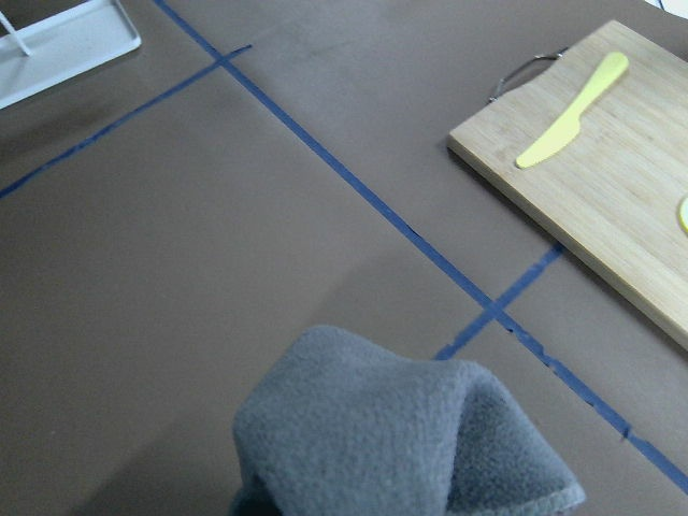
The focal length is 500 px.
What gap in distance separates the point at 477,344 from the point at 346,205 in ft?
0.550

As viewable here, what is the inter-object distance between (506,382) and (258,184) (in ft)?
0.915

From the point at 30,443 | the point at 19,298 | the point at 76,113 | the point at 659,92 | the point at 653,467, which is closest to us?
the point at 653,467

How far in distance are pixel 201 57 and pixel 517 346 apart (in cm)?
45.2

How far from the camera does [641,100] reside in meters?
0.466

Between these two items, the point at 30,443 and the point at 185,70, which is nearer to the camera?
the point at 30,443

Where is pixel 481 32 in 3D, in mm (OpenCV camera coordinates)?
(150, -247, 547)

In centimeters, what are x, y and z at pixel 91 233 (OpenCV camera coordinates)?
(-23.4, -2.1, 45.8)

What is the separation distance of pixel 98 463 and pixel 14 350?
0.416ft

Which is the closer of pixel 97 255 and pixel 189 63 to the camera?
pixel 97 255

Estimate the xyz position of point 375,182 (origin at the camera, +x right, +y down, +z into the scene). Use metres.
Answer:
(0.028, -0.069, 0.465)

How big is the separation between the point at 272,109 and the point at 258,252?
168 millimetres

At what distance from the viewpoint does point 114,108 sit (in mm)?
531

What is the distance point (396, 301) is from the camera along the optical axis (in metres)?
0.408

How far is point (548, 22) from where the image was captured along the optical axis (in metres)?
0.548

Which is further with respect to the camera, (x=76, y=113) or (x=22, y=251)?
(x=76, y=113)

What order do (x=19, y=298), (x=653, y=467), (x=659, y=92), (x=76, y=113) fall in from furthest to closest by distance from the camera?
(x=76, y=113)
(x=659, y=92)
(x=19, y=298)
(x=653, y=467)

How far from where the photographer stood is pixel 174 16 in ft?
1.957

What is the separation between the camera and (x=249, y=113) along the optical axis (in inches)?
20.25

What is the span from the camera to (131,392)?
38.7cm

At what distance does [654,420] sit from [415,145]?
300mm

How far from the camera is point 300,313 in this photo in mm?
409

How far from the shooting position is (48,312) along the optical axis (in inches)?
16.69
